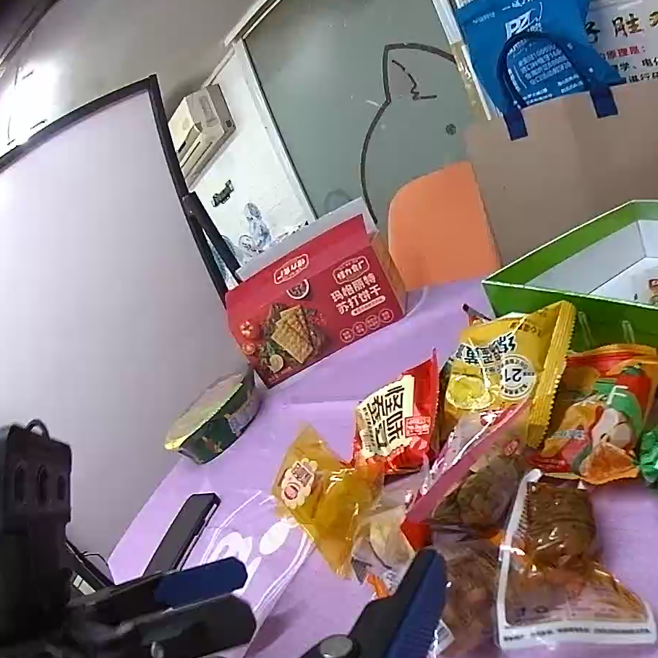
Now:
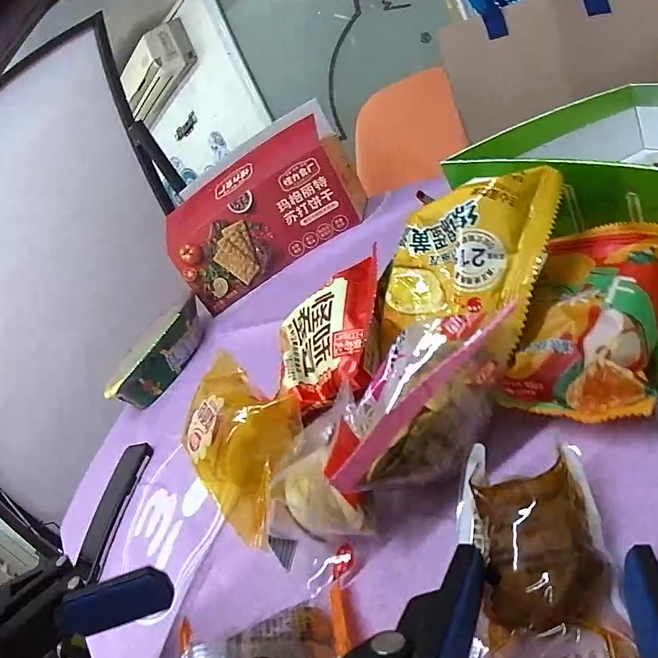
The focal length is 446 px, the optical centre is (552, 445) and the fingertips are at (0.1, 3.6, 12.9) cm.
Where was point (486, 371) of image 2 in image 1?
[511, 446]
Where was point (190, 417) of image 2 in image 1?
[282, 474]
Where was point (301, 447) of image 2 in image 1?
[381, 502]
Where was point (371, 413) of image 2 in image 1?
[435, 478]
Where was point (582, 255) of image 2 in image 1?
[591, 368]
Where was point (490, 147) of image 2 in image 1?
[520, 268]
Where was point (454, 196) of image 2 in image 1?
[497, 325]
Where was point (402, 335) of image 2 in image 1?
[458, 424]
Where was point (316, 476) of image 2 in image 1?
[395, 524]
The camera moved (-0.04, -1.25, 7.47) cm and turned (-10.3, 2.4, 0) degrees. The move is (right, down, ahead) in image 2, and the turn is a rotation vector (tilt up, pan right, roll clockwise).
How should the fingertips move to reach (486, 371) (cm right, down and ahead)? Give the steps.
Match in image 1: (511, 446)
Lens distortion: small
With the camera's turn undone = (511, 446) rotated by (10.3, -2.4, 0) degrees = (491, 365)
Parallax in y = 365 - 371 = -6 px, too small to triangulate
Depth by eye ≈ 14.5 cm
Right of the camera = (x - centre x) · depth / focal length = (486 - 552) · 14.5 / 446 = -2.1 cm
Down from the camera = (y - centre y) · depth / focal length = (371 - 445) · 14.5 / 446 = -2.4 cm
From the fingertips = (right, down, depth) - fingertips = (-2.1, -2.4, 14.5) - (0.1, 3.6, 12.9) = (-2.2, -6.0, 1.6) cm
If I closed now, would that point be between the fingertips? no
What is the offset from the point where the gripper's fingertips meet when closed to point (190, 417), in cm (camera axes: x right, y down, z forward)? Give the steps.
Match in image 1: (282, 474)
Lens distortion: too large to triangulate
Depth by eye ≈ 17.9 cm
Right of the camera ≈ -19.3 cm
Down from the camera ≈ -1.5 cm
From the fingertips = (right, down, depth) - fingertips = (-19.3, -1.5, 17.9) - (0.1, 3.6, 12.9) = (-19.4, -5.1, 5.0) cm
If I closed now, would that point be between the fingertips? no
